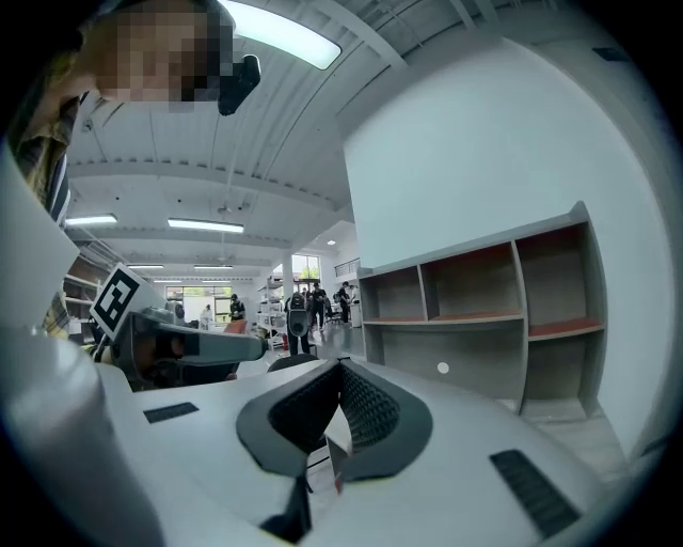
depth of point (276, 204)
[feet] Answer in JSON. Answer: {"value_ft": 8.4}
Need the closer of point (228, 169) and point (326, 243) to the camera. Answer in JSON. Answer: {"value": "point (228, 169)"}
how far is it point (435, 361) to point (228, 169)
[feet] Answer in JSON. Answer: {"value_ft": 8.9}
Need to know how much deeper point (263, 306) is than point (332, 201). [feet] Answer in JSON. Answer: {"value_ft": 5.5}
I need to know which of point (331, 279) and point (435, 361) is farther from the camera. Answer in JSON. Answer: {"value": "point (331, 279)"}
